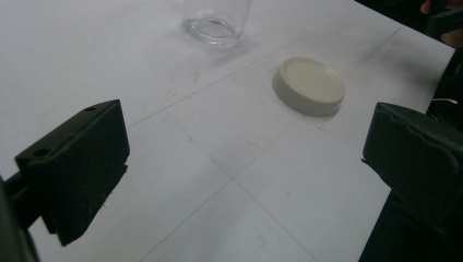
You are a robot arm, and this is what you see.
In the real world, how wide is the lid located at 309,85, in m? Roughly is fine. 0.08 m
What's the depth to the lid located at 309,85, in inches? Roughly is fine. 10 in
